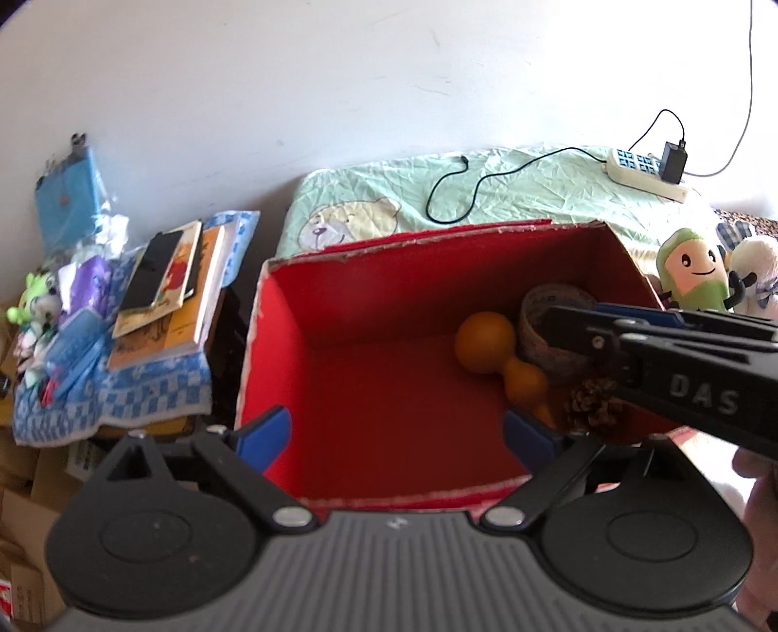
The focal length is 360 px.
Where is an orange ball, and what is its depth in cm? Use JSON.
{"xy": [485, 343], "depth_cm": 29.9}
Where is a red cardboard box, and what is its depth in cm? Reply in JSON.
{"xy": [352, 330], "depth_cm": 33.8}
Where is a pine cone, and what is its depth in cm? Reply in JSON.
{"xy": [592, 407], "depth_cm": 25.2}
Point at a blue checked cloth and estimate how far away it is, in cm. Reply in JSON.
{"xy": [166, 389], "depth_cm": 38.3}
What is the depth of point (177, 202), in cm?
58.8
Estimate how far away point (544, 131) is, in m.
0.55
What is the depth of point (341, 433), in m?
0.32
